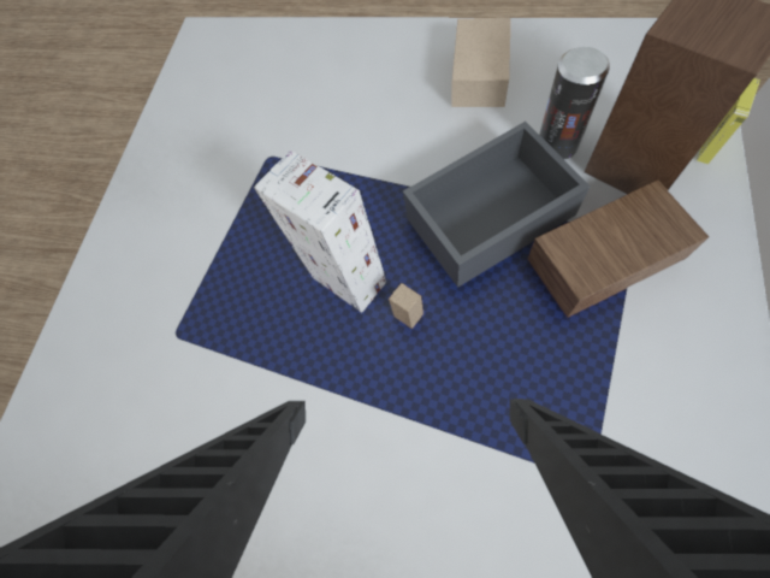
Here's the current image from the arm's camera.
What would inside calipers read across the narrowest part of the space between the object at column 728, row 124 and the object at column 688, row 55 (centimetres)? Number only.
1

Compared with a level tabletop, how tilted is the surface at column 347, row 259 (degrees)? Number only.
90

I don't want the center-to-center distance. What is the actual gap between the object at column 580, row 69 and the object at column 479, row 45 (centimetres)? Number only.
7

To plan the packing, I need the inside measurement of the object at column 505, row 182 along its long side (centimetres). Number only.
16

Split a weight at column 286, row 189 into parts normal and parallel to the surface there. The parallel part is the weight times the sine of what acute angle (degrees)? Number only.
0

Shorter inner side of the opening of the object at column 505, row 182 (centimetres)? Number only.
10

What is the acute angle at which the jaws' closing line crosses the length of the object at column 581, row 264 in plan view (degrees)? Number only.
25

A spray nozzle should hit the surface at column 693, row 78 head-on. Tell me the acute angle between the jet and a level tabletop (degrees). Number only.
0

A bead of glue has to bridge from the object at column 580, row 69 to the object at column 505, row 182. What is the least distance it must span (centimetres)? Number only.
2

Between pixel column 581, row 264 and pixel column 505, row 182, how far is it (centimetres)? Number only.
16

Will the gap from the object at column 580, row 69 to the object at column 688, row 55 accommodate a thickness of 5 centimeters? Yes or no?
No

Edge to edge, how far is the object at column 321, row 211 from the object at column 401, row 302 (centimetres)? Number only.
4

